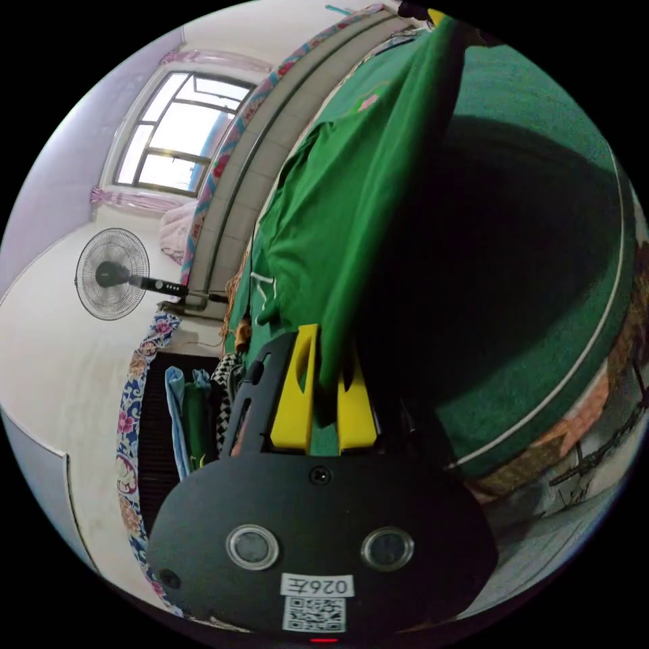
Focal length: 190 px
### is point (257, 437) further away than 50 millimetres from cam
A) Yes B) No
A) Yes

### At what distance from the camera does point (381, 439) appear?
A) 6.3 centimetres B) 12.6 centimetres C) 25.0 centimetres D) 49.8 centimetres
A) 6.3 centimetres

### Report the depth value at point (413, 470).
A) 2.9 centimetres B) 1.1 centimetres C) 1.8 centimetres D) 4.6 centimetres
D) 4.6 centimetres

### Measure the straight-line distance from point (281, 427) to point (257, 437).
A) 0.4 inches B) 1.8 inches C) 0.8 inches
A) 0.4 inches

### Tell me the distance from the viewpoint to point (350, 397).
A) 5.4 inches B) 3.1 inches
B) 3.1 inches

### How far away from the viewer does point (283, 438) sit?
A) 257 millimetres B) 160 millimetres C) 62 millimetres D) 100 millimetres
C) 62 millimetres

